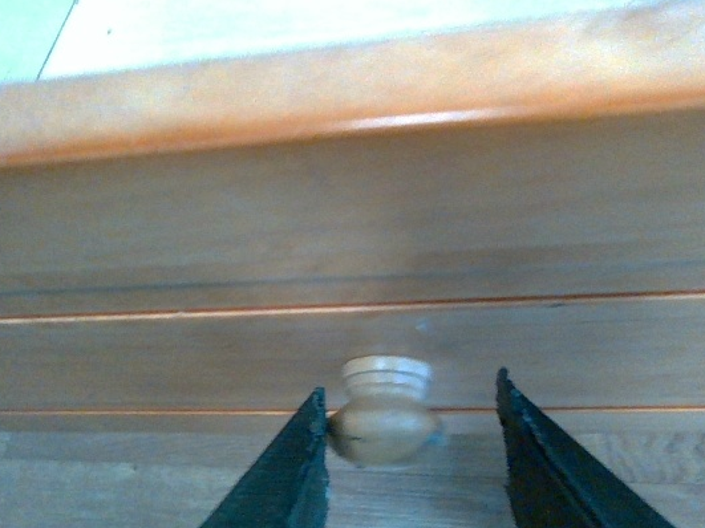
> Report the point-to-point distance between the surface at (320, 508) and the knob near (384, 414).
about 0.021m
> depth from camera for the knob near (384, 414)
about 0.099m
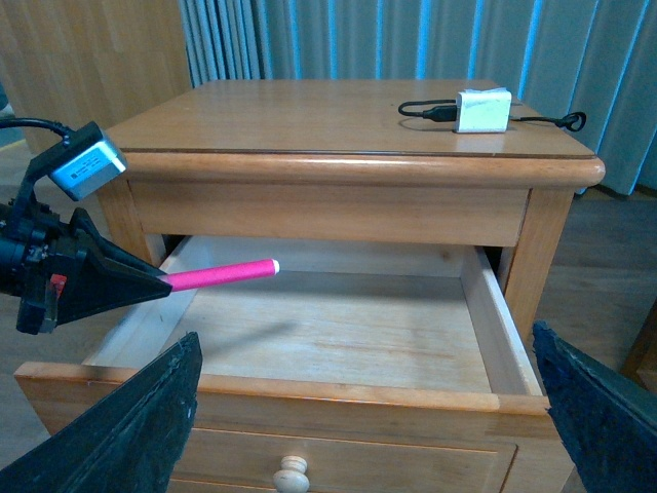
> Report the point-to-point distance between the surface at (569, 331) and the open drawer near (340, 339).
about 0.733m
> depth from camera for the surface at (569, 331)
about 0.931m
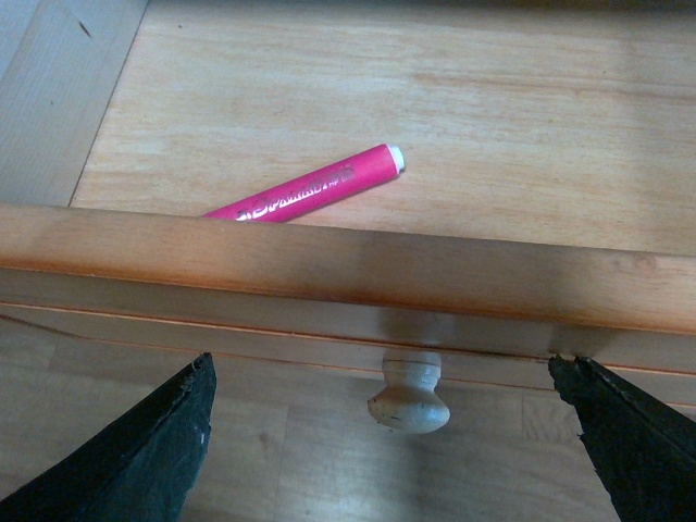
> Report the point-to-point distance between the knob near (408, 398) and the drawer near (326, 266).
about 0.062m
> depth from camera for the knob near (408, 398)
about 0.122m
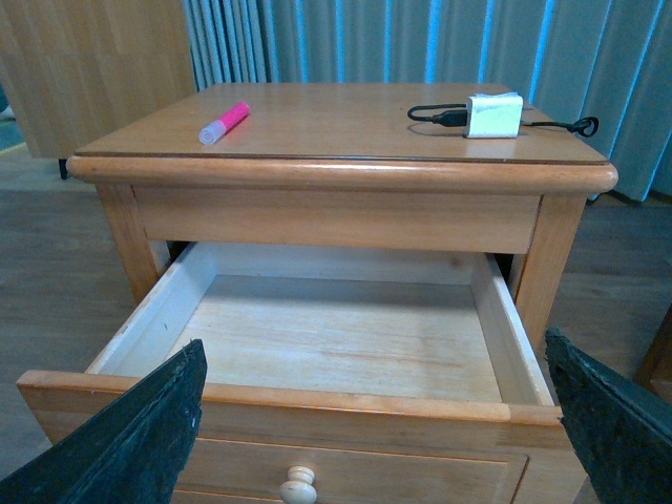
> Report the point-to-point distance between the surface at (471, 340) and the light-brown wooden counter near (347, 132).
about 0.257m
> depth from camera for the surface at (74, 237)
about 1.369m
